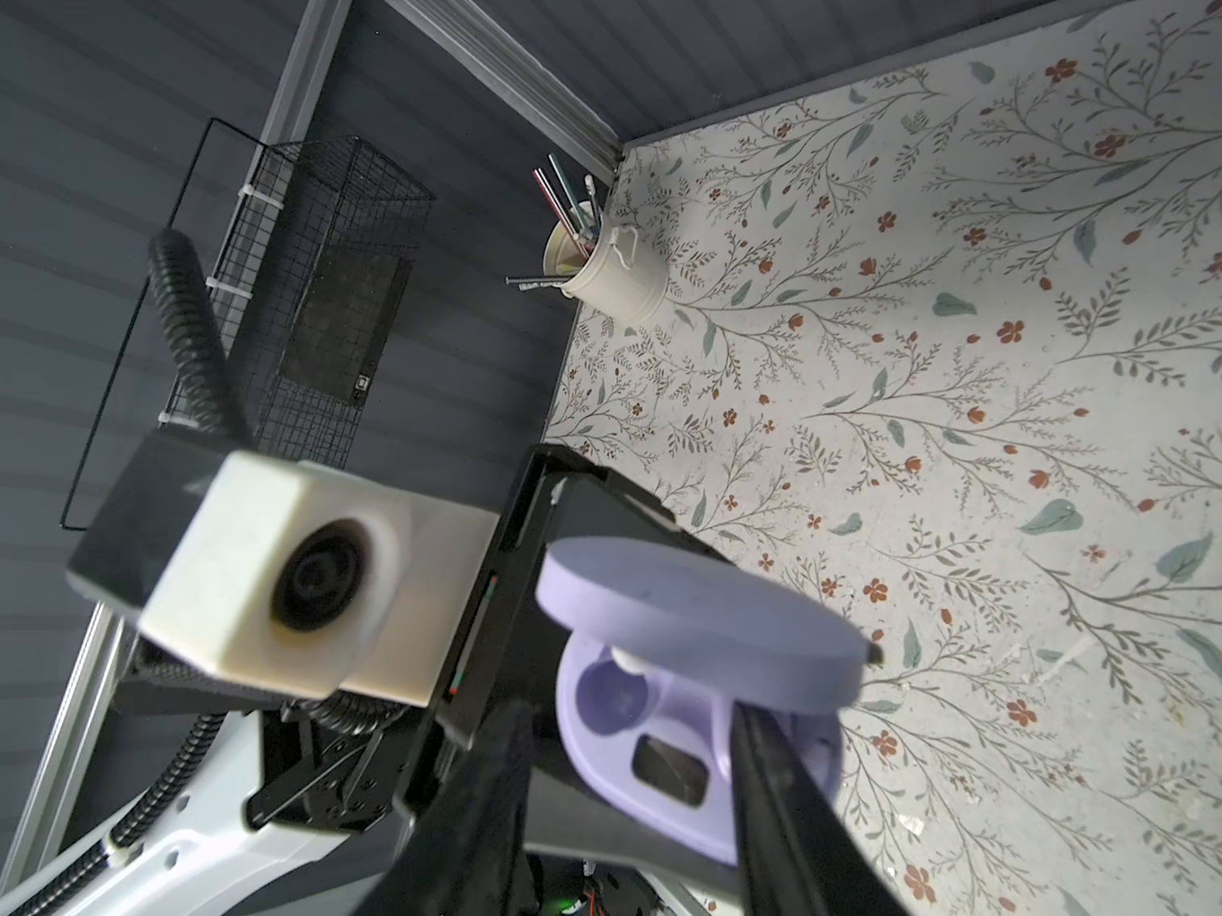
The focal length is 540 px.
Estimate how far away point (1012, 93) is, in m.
0.429
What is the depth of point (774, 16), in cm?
53.9
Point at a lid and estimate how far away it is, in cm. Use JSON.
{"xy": [693, 615], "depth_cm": 8.4}
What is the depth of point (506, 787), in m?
0.078
